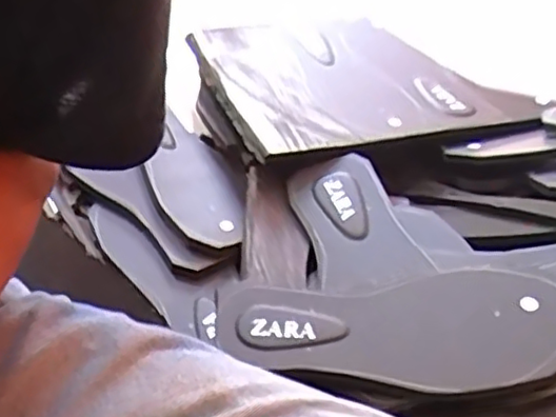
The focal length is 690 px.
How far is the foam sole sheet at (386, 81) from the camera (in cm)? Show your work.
Opposite edges: (239, 139), (535, 101)
Real span ~ 32.5 cm
Apparent span = sqrt((535 - 239)**2 + (139 - 101)**2) = 298 px
Depth = focal length * real span / apparent span = 690 * 32.5 / 298 = 75.3 cm
